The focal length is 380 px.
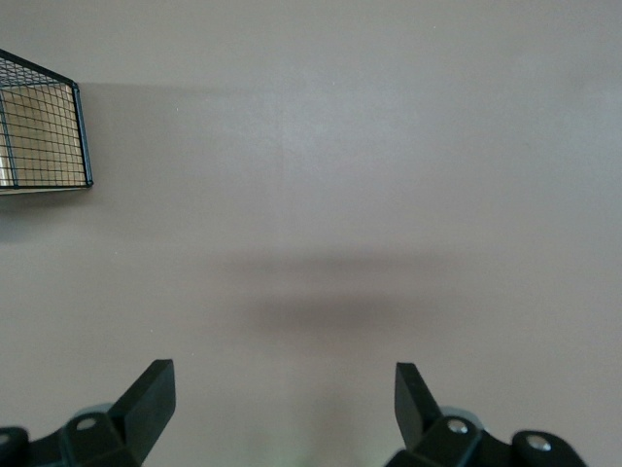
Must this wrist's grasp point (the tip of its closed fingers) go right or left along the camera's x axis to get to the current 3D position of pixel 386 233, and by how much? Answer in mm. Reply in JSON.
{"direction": "right", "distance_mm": 124}

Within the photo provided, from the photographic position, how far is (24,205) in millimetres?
593

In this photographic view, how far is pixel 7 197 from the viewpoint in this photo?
1.944 ft

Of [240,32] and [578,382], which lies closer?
[240,32]

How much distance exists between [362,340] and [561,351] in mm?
322

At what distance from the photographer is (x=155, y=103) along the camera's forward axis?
1.862ft

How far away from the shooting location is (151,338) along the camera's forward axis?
616mm

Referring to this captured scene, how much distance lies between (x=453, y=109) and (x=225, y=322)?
19.03 inches

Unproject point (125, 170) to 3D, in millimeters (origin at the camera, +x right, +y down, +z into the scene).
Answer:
(-292, -100, 582)

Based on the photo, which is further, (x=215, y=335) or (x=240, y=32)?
(x=215, y=335)

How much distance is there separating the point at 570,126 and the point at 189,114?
1.884 feet

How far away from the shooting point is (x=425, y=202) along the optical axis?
577mm

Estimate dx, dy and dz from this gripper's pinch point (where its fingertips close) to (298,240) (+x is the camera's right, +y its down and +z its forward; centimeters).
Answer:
(-1.2, -5.1, 42.6)

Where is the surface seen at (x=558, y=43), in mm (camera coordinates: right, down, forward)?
(356, -279, 542)

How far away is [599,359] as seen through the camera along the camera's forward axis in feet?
1.978

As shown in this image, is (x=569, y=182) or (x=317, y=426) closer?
(x=569, y=182)

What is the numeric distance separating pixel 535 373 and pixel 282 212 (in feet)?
1.599

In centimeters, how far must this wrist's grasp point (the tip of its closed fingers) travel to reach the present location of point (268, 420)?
53.5

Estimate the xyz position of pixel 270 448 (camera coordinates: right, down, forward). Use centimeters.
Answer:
(-7.3, 36.3, 63.7)

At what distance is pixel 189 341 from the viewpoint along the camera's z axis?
61.5 centimetres

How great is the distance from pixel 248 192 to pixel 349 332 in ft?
0.901

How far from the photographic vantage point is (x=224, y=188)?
1.908ft

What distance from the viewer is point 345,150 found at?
56.9 centimetres

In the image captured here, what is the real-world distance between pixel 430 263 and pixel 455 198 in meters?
0.106

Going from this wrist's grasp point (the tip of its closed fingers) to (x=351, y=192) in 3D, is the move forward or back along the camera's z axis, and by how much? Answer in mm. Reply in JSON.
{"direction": "forward", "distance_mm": 414}
